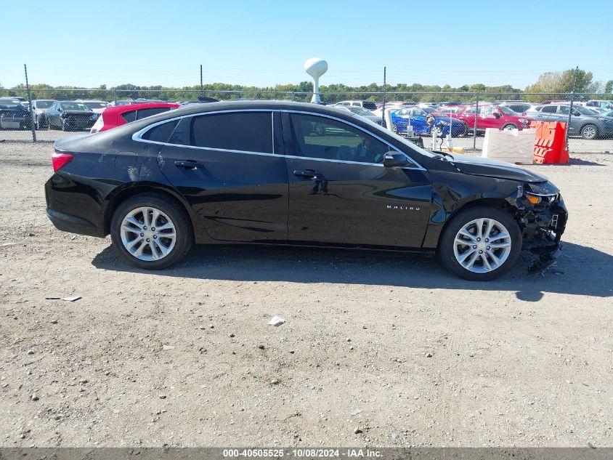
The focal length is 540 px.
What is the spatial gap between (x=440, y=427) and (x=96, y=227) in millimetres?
3911

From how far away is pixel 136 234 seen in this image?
535 centimetres

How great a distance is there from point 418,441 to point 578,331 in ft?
6.81

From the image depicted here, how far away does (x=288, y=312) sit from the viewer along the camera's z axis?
174 inches

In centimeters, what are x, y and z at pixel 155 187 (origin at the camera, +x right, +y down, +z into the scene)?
(-147, -41, 526)

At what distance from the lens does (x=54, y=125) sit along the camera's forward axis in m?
24.5

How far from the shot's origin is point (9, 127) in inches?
932

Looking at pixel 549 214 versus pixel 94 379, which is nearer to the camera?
pixel 94 379

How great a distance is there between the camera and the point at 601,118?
907 inches

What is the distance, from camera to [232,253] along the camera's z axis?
19.6 ft

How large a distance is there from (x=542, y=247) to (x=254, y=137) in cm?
308

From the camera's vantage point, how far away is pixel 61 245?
621 centimetres

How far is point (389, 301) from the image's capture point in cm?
472

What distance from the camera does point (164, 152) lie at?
17.3 feet

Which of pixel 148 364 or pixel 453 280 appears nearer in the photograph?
pixel 148 364

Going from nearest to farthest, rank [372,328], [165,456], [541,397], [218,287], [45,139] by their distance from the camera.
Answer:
1. [165,456]
2. [541,397]
3. [372,328]
4. [218,287]
5. [45,139]

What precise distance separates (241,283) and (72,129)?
21013mm

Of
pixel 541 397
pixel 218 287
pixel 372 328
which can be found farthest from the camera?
pixel 218 287

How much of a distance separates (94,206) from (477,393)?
13.0ft

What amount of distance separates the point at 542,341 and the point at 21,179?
10018mm

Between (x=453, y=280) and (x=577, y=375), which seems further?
(x=453, y=280)

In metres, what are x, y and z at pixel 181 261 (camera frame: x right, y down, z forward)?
(-1.32, 0.33, 5.66)

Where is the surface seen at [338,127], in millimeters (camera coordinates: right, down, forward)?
(310, -1005, 5285)
